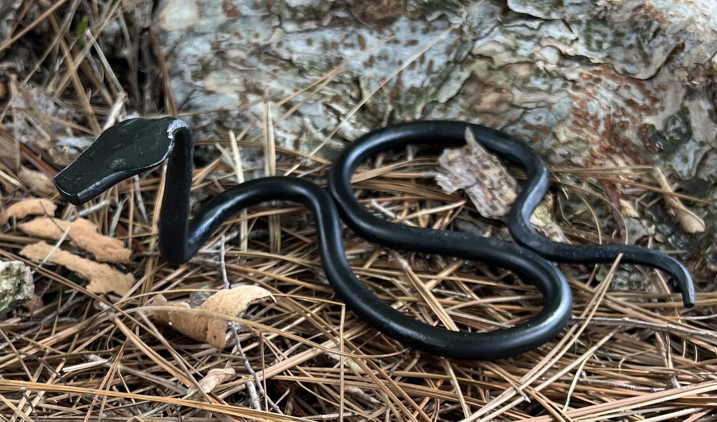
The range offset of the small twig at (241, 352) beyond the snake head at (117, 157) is 3 cm.
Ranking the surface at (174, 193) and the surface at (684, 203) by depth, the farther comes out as the surface at (684, 203).
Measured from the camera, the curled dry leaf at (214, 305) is 22 cm away.
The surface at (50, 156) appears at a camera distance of 28 cm.
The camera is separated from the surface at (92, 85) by 31 cm.
